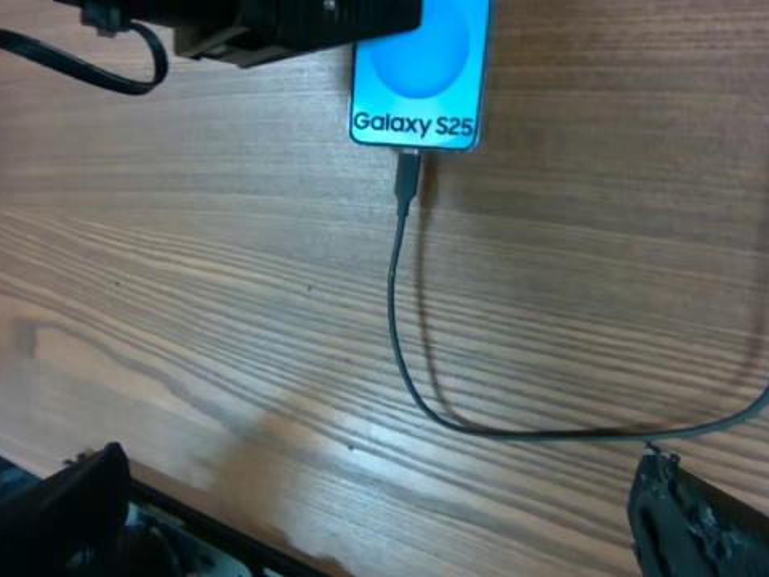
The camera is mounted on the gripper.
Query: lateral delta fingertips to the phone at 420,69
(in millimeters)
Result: Looks like 19mm right.
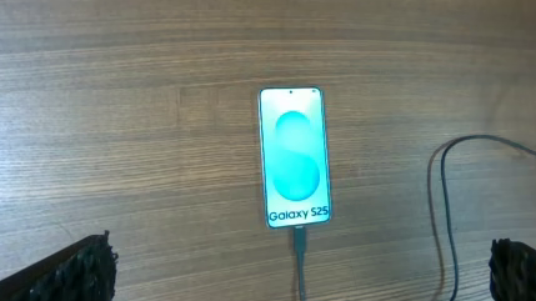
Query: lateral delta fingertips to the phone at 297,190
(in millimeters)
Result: Looks like 13mm left.
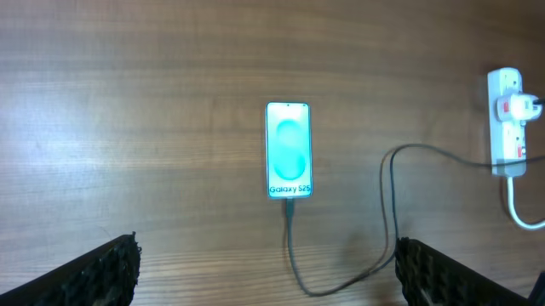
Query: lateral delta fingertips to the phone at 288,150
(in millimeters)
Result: Looks like 23mm right.
